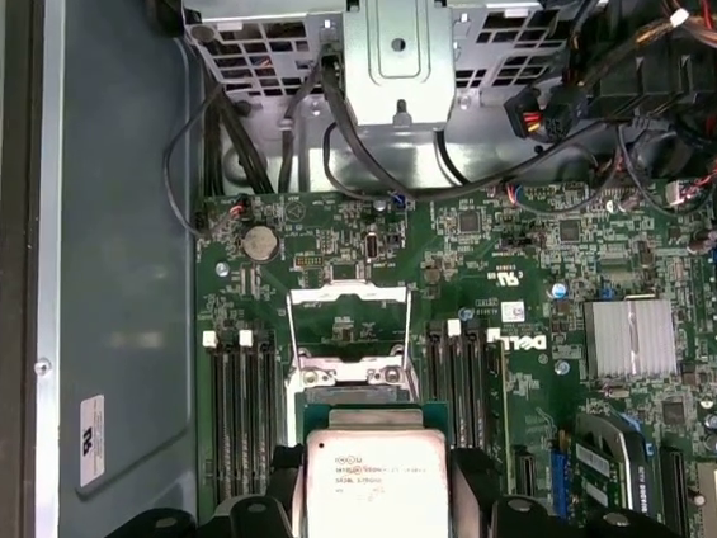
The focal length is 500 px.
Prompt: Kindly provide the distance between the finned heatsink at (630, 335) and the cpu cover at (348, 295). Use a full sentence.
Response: The direct distance between the finned heatsink at (630, 335) and the cpu cover at (348, 295) works out to 0.159 metres.

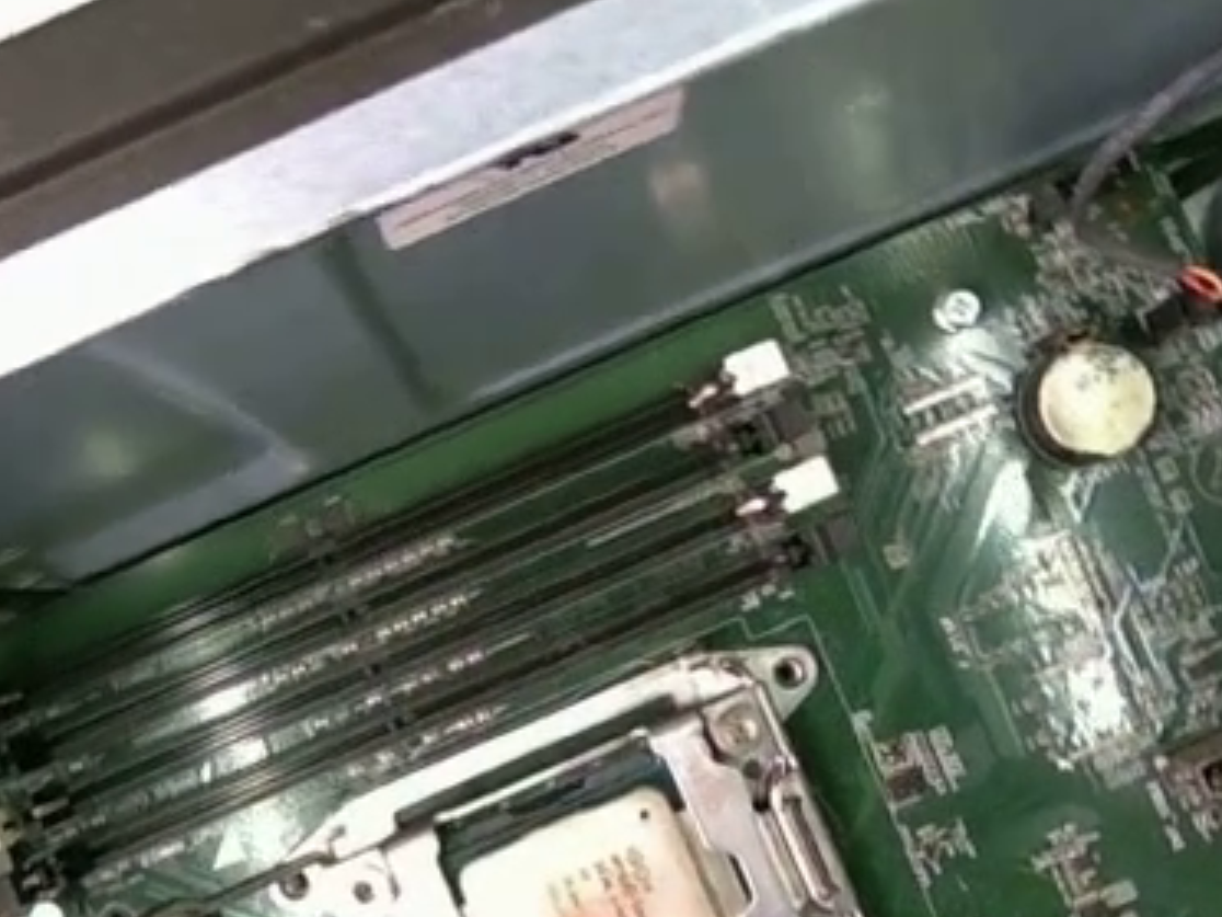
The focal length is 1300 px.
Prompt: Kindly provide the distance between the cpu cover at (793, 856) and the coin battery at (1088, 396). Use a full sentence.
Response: The direct distance between the cpu cover at (793, 856) and the coin battery at (1088, 396) works out to 0.093 metres.

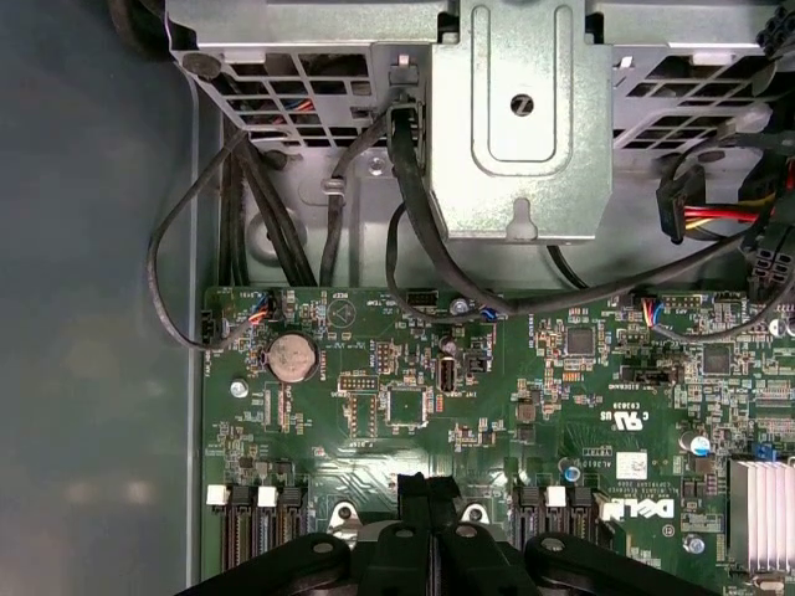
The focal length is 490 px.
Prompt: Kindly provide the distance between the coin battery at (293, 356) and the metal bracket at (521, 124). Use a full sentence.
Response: The direct distance between the coin battery at (293, 356) and the metal bracket at (521, 124) works out to 0.128 metres.

